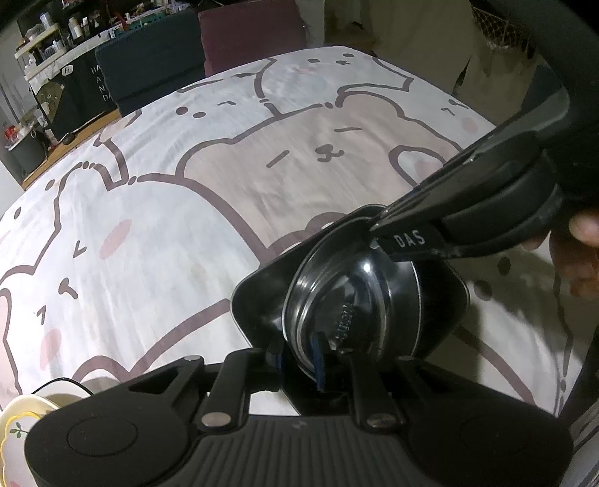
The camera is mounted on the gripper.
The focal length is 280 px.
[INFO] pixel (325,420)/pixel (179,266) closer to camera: Pixel (325,420)
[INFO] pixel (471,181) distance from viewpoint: 74 millimeters
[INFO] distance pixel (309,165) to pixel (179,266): 166 millimeters
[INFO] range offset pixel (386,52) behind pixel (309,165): 1720 millimeters
